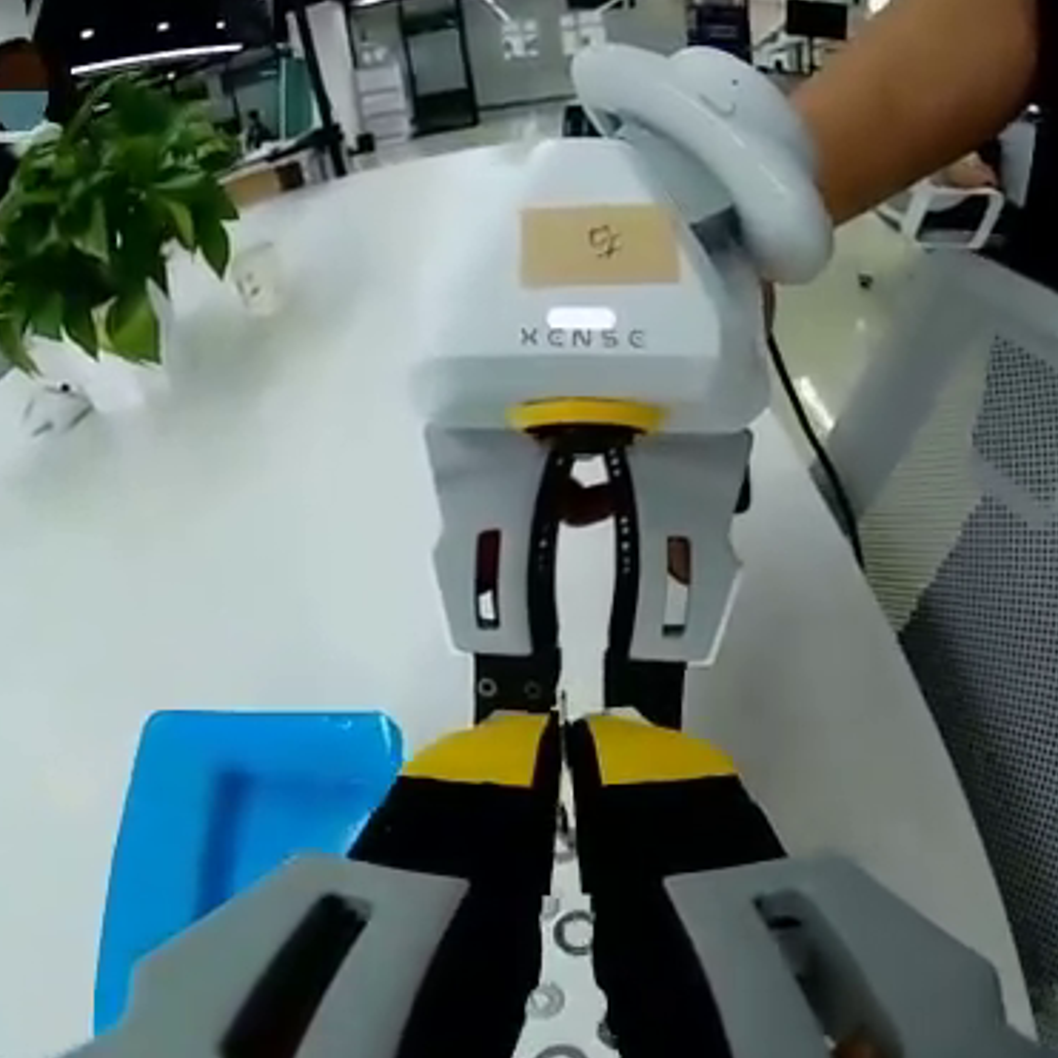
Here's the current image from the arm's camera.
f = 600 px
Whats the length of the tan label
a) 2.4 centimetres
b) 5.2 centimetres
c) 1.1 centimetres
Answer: a
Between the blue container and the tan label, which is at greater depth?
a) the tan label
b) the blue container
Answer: b
